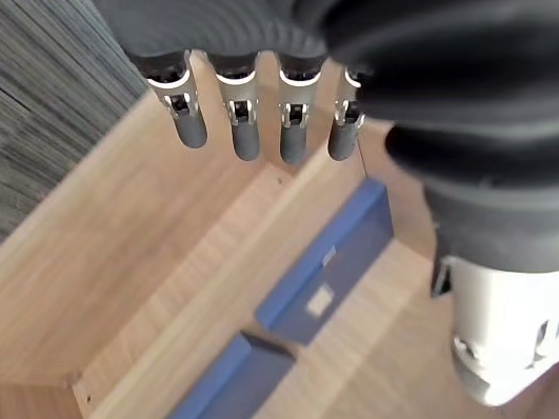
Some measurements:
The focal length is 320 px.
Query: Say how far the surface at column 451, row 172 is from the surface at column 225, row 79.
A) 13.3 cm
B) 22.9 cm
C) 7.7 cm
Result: C
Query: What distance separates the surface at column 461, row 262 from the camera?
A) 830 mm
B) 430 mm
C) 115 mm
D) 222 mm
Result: C
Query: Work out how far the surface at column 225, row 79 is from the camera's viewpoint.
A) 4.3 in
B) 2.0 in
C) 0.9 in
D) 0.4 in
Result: A
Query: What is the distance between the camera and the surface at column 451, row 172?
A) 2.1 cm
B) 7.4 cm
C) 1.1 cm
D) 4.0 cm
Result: B
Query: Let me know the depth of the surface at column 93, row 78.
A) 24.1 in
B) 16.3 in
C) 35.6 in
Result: A
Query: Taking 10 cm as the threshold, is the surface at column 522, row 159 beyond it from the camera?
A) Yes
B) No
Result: B
